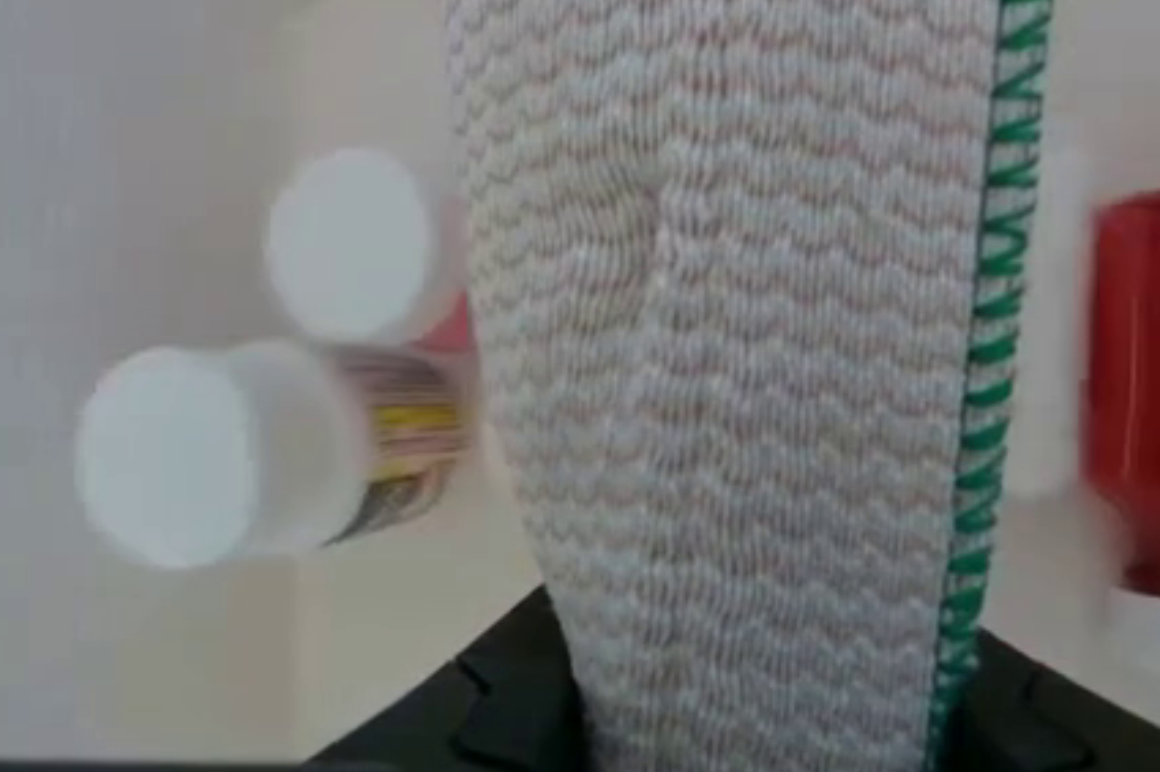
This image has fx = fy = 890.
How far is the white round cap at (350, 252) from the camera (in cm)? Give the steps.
Actual size: about 4.0 cm
Opposite edges: (350, 148), (350, 342)
Apparent size = 342 - 148 = 194 px
Depth = focal length * actual size / apparent size = 890 * 4.0 / 194 = 18.4 cm
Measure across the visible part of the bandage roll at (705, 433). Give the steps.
Actual size: about 4.2 cm
Opposite edges: (498, 433), (1003, 433)
Apparent size = 1003 - 498 = 505 px
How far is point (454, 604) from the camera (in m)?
0.259
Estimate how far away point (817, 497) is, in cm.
6.7
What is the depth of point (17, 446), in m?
0.292
